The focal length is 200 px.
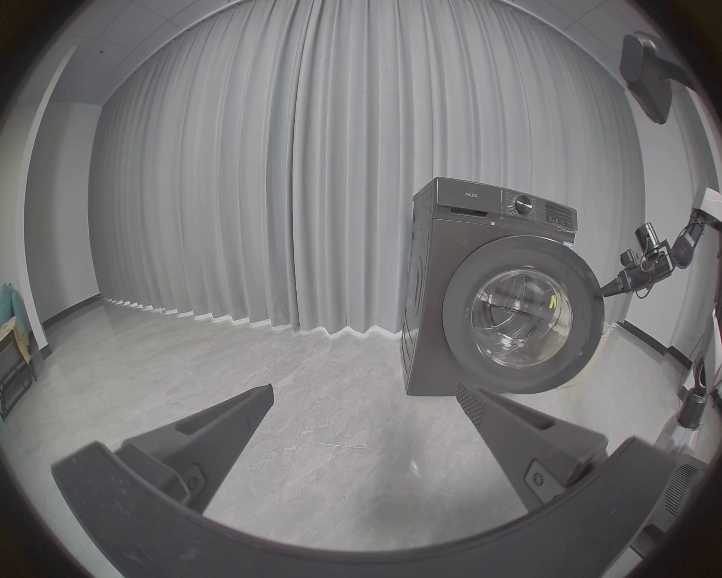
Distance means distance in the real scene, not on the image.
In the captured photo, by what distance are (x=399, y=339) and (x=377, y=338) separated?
5.44 inches

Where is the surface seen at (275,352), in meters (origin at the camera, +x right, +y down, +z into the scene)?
(-0.484, 0.367, 1.048)

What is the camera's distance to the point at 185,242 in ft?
3.666

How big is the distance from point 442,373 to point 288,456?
0.642 metres

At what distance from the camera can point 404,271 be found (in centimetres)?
110.6

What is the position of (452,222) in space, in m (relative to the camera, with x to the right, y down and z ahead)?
(0.279, -0.198, 0.532)

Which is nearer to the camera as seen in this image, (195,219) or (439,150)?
(439,150)

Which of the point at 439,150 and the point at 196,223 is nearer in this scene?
the point at 439,150

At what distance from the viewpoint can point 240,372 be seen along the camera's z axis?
0.855 meters

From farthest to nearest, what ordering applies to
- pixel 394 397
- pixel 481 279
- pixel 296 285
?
pixel 296 285
pixel 394 397
pixel 481 279

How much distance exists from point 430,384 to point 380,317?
1.952 feet

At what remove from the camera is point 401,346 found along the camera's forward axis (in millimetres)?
1130

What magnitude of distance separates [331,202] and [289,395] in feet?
3.252

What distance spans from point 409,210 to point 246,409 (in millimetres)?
1087

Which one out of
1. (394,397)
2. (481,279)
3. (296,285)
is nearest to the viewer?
(481,279)

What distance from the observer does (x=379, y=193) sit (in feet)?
3.329

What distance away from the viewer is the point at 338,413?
0.694 meters

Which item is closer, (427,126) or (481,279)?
(481,279)

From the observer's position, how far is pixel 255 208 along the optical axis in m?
1.048

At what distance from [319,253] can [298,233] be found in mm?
170

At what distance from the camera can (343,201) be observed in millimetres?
1046

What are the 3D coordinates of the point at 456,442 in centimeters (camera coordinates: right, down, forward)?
(35.1, 55.8, 54.7)

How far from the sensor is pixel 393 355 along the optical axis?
106.0 centimetres
